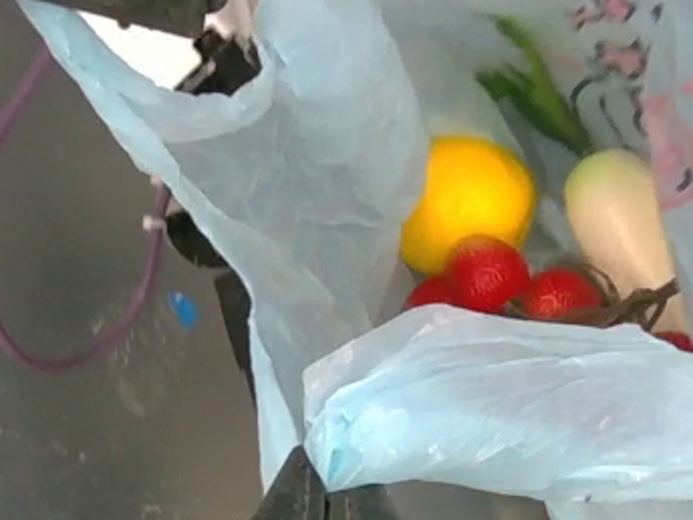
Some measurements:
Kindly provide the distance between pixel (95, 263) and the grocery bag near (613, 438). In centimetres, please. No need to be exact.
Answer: 53
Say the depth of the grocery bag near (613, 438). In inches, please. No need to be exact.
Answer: 5
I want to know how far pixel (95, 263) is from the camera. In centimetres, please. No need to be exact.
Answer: 61
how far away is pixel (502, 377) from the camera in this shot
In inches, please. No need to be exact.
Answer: 5
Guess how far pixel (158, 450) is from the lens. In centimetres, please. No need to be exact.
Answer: 56
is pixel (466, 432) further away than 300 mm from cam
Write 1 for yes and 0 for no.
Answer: 0
